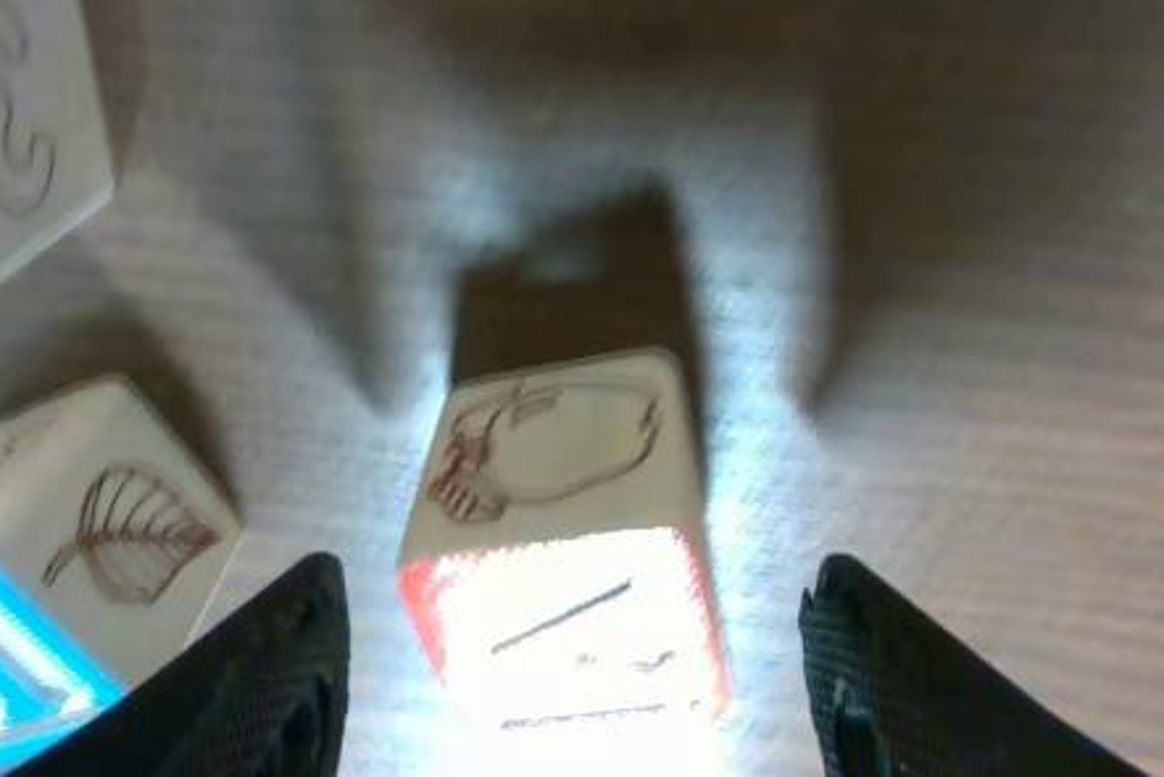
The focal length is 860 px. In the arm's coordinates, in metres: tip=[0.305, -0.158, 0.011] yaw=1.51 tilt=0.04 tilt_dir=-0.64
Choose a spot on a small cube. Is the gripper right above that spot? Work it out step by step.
Small cube: pixel (554, 575)
Spot straight below the gripper: (561, 606)
Error right in the picture ≈ -0.001 m
Error up in the picture ≈ 0.015 m
Picture right, in the arm's axes = (cos(yaw), sin(yaw)) = (cos(1.51), sin(1.51)) = (0.061, 0.998)
Picture up, in the arm's axes = (-sin(yaw), cos(yaw)) = (-0.998, 0.061)
Move = error right × picture right + error up × picture up = -0.001 × (0.061, 0.998) + 0.015 × (-0.998, 0.061) = (-0.015, 0.000) m
Target = tip + move = (0.305, -0.158) + (-0.015, 0.000) = (0.290, -0.158) m
Length of the move = √((-0.015)² + 0.000²) = 0.015 m
Lined up (within 0.02 m)? 0.015 < 0.02, so yes
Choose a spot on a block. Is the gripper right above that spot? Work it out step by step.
Block: pixel (11, 596)
Spot straight below the gripper: (561, 606)
Error right in the picture ≈ -0.056 m
Error up in the picture ≈ 0.007 m
Picture right, in the arm's axes = (cos(yaw), sin(yaw)) = (cos(1.51), sin(1.51)) = (0.061, 0.998)
Picture up, in the arm's axes = (-sin(yaw), cos(yaw)) = (-0.998, 0.061)
Move = error right × picture right + error up × picture up = -0.056 × (0.061, 0.998) + 0.007 × (-0.998, 0.061) = (-0.010, -0.055) m
Target = tip + move = (0.305, -0.158) + (-0.010, -0.055) = (0.295, -0.213) m
Length of the move = √((-0.010)² + (-0.055)²) = 0.056 m
Lined up (within 0.02 m)? 0.056 ≥ 0.02, so no
